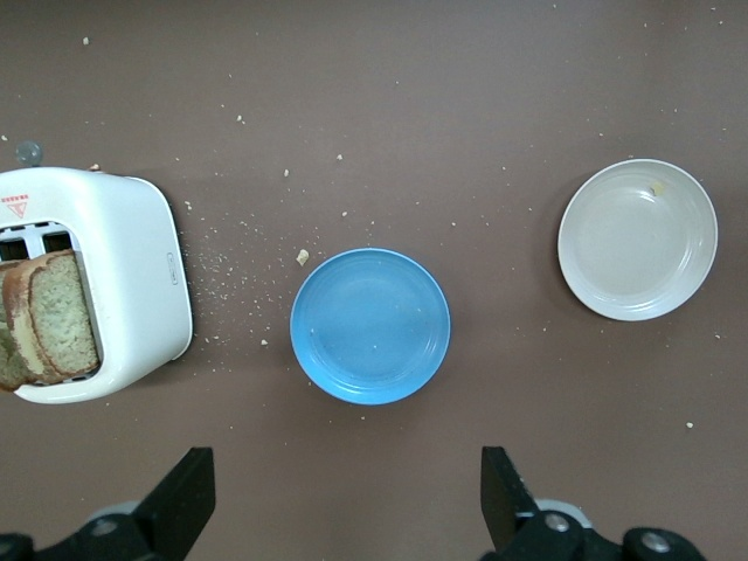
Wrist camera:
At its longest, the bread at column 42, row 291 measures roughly 10.5 cm.
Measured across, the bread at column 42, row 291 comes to 7.1 cm.
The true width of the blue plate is 19.6 cm.
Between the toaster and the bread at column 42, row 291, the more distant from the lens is the toaster.
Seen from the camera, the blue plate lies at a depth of 57.7 cm.
